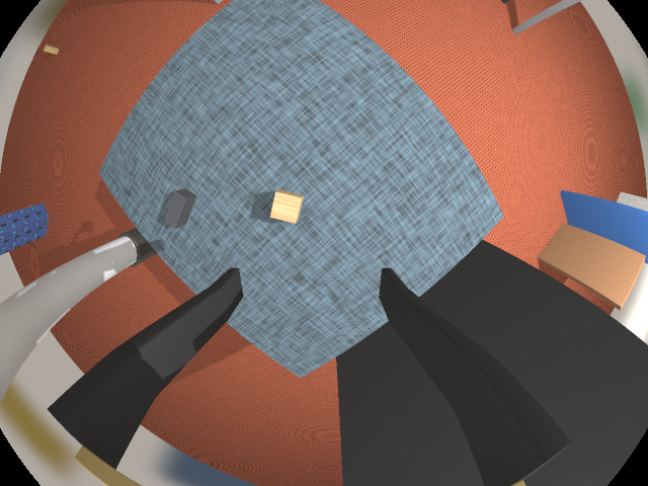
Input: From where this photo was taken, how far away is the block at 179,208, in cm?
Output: 37.8
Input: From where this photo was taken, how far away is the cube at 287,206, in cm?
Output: 38.0
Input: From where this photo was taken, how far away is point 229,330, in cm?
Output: 137.0
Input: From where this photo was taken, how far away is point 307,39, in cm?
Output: 32.7
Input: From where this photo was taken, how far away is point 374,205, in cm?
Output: 42.4
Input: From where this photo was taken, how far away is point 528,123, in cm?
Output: 95.4
